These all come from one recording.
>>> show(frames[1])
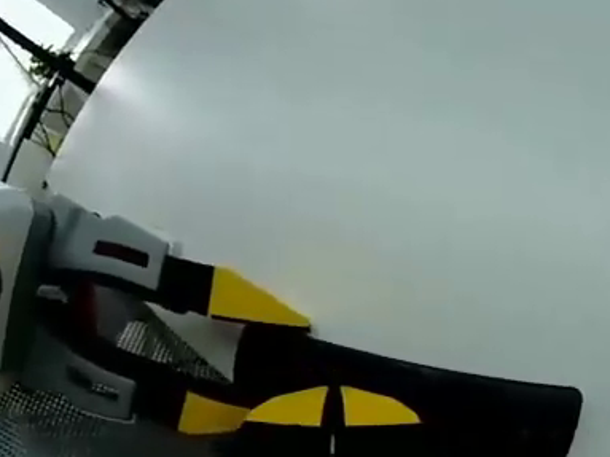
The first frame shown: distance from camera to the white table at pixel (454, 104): 15.5 centimeters
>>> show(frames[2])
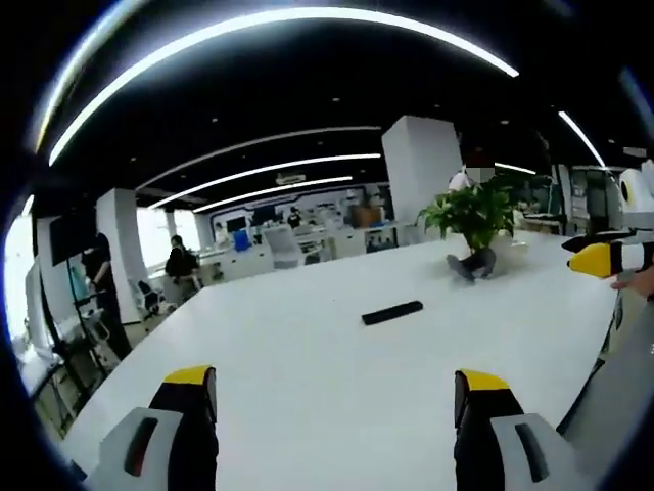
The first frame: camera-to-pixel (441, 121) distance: 15.5 centimeters
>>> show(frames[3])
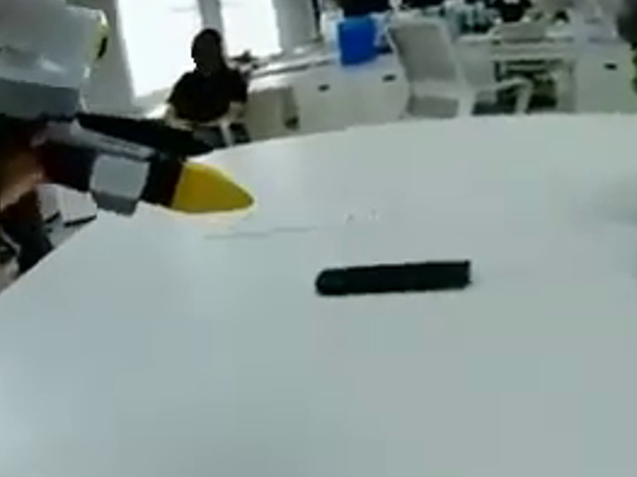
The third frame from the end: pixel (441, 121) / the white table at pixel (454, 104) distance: 1.3 centimeters
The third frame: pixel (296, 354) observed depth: 40.8 centimeters
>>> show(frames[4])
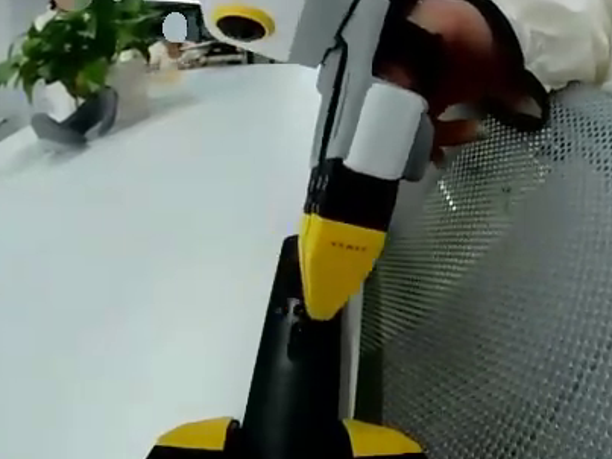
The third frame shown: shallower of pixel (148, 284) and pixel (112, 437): pixel (112, 437)
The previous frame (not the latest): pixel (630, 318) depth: 33.3 centimeters
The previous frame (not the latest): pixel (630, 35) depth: 252.0 centimeters
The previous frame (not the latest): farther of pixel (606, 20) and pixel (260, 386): pixel (606, 20)
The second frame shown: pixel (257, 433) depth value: 20.2 centimeters
